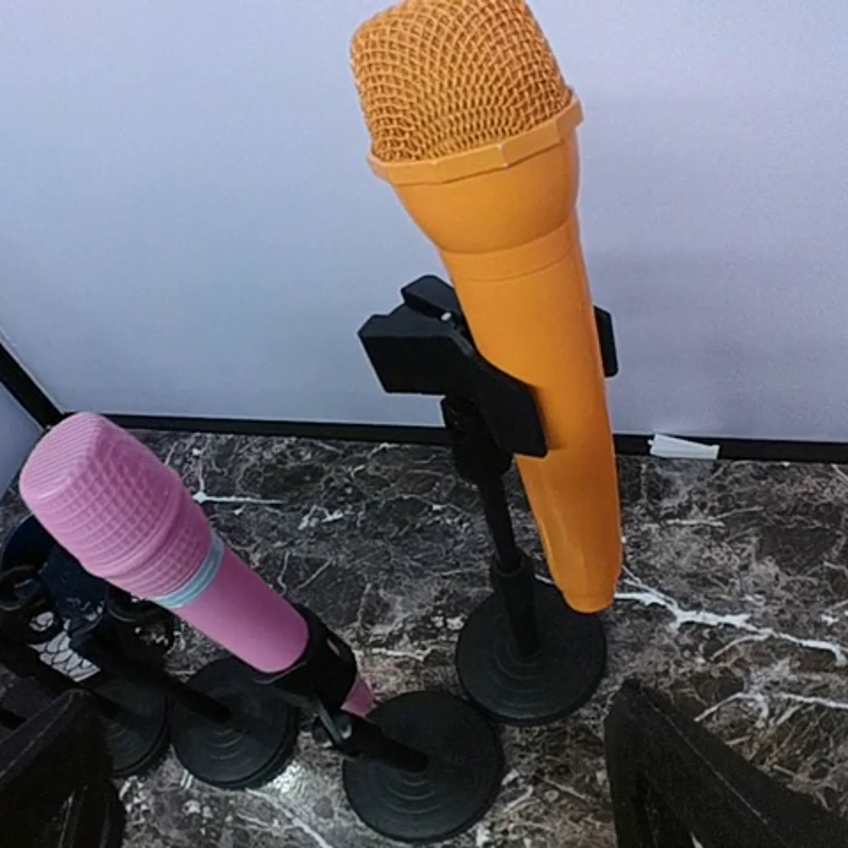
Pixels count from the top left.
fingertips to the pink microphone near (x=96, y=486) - 11 centimeters.
